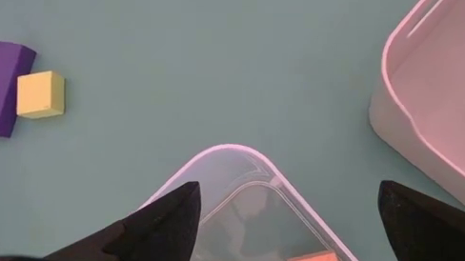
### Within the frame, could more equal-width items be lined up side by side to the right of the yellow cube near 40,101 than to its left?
yes

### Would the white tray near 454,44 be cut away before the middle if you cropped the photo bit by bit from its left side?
no

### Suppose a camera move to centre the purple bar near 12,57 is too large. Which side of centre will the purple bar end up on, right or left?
right

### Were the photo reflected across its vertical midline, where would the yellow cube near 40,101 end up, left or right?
right

